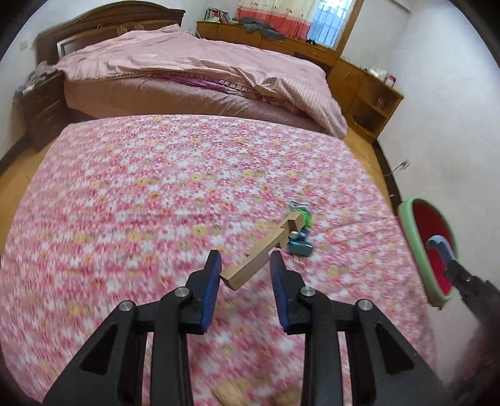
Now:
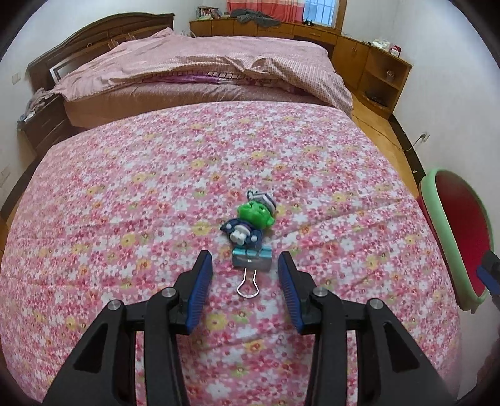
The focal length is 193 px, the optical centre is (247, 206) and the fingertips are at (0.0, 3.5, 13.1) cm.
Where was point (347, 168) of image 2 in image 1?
[350, 192]
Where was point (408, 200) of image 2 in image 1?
[390, 218]
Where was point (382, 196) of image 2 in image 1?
[373, 214]
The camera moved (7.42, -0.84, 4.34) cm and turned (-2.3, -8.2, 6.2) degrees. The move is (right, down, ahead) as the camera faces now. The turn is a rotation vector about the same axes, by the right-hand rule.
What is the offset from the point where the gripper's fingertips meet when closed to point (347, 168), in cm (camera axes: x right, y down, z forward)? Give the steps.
In image 1: (350, 192)
Lens distortion: too large to triangulate
Estimated depth ≈ 18.5 cm
Right of the camera ≈ 10.7 cm
Down from the camera ≈ -4.1 cm
From the fingertips = (right, down, depth) - fingertips = (10.7, -4.1, 18.5) - (0.0, 3.5, 13.1) = (10.7, -7.6, 5.4) cm
Would the fingertips close on that exact spot? no
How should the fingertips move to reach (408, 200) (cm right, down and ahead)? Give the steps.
In image 1: (390, 218)
Lens distortion: too large to triangulate
Estimated depth ≈ 16.5 cm
Right of the camera ≈ 18.7 cm
Down from the camera ≈ -0.8 cm
From the fingertips = (right, down, depth) - fingertips = (18.7, -0.8, 16.5) - (0.0, 3.5, 13.1) = (18.7, -4.3, 3.4) cm
Would the fingertips close on that exact spot? no
